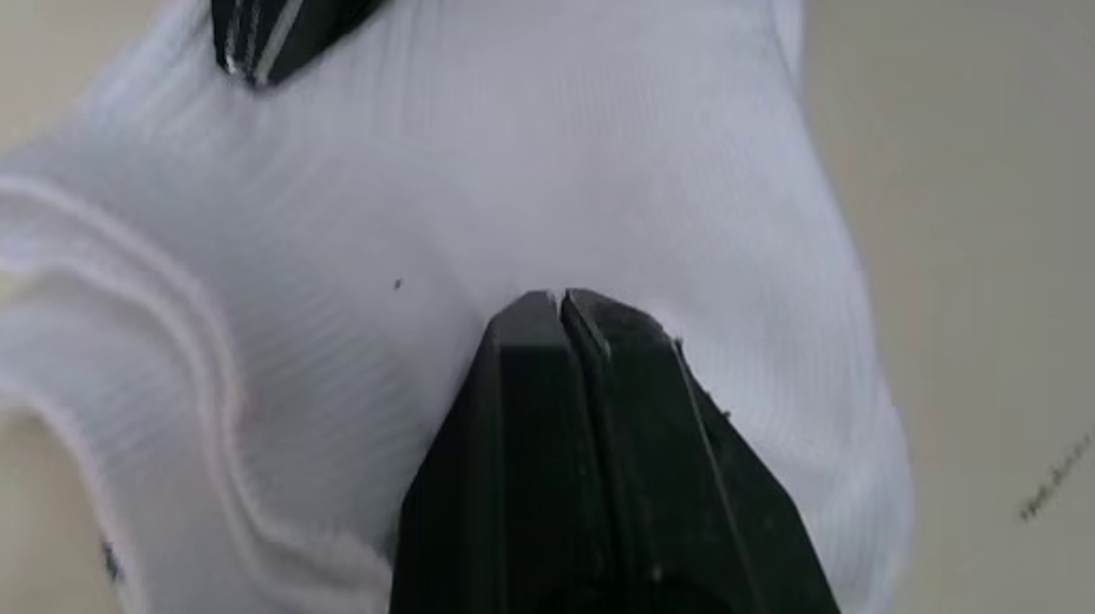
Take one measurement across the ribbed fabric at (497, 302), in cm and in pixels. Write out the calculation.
True span ≈ 9.3 cm
Edges: (31, 408), (841, 225)
Span in pixels = √((841 − 31)² + (408 − 225)²) = 830 px
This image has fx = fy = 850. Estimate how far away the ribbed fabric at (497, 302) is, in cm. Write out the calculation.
Distance from the camera = focal length × true span ÷ span in pixels = 850 × 9.3 ÷ 830 = 9.5 cm
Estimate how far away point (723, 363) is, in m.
0.094
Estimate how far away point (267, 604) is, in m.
0.072
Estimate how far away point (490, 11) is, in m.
0.118
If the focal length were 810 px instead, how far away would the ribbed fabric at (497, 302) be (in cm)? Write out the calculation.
Distance from the camera = focal length × true span ÷ span in pixels = 810 × 9.3 ÷ 830 = 9.1 cm
